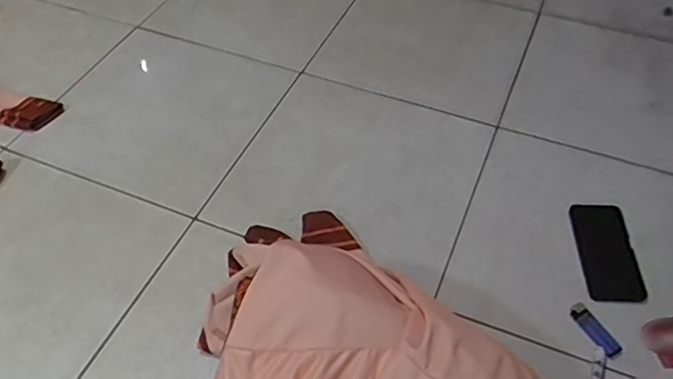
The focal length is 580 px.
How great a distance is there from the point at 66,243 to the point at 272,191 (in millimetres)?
328

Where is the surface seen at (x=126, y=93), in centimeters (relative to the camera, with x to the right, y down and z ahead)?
(-39.5, -18.1, 109.7)

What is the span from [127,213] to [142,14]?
513mm

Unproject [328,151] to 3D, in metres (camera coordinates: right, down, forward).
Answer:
(-0.014, -0.069, 1.060)

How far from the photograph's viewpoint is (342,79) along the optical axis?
115.8 centimetres

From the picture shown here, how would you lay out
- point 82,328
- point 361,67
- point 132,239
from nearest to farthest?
point 82,328 → point 132,239 → point 361,67

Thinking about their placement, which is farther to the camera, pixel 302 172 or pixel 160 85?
pixel 160 85

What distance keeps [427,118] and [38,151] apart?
0.705 metres

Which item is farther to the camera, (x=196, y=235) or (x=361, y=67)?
(x=361, y=67)

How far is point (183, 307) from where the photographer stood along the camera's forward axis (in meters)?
0.838

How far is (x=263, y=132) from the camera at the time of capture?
103.3cm

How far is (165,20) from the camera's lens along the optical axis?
4.028 ft

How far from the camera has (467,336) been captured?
604 mm

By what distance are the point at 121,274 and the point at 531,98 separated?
0.863m

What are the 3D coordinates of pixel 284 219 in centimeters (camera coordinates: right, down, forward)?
(-8.3, 4.8, 93.6)

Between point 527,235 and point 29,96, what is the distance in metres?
0.930

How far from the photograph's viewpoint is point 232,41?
3.929ft

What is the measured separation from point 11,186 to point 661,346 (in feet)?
3.350

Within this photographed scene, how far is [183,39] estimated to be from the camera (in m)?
1.215

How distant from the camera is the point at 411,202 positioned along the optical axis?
97.2 centimetres

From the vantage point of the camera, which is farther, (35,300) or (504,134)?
(504,134)

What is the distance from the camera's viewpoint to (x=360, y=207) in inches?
37.88

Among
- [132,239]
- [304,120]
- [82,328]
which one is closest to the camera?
[82,328]
